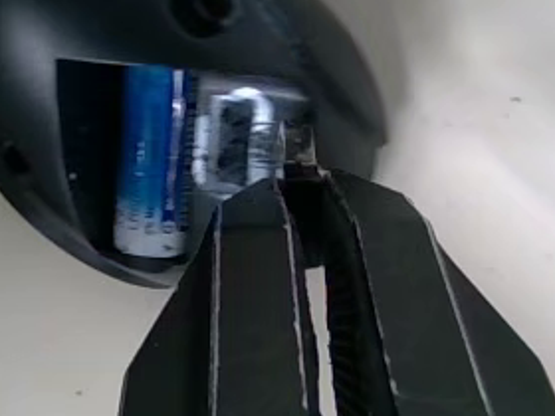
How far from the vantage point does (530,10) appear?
0.129m

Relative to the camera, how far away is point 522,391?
0.066 meters

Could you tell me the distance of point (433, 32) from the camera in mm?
132

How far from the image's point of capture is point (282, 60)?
0.116 meters

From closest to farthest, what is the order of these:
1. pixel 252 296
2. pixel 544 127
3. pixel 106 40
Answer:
pixel 252 296 < pixel 106 40 < pixel 544 127

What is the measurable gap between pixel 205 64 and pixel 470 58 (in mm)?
47

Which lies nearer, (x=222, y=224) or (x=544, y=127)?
(x=222, y=224)

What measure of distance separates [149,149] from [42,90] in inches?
0.78

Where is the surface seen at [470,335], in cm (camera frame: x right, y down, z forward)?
(1.6, 1.1, 6.9)

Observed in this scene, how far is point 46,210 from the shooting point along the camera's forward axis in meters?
0.128

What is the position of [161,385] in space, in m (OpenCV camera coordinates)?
(-0.010, 0.015, 0.065)

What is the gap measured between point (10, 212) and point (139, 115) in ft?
0.146

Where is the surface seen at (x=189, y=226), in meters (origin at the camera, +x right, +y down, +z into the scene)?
(-0.016, 0.003, 0.131)

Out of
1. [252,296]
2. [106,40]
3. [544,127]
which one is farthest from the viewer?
[544,127]

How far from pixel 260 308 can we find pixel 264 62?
0.181 feet

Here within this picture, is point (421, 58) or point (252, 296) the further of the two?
point (421, 58)

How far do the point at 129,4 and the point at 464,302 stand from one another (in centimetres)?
6.7

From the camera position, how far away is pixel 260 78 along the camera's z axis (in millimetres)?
117

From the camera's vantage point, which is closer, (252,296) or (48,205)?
(252,296)

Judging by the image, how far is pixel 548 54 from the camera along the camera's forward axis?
130 millimetres

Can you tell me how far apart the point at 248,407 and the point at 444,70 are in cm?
8.7

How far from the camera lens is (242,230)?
81mm

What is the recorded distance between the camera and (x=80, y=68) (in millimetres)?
118
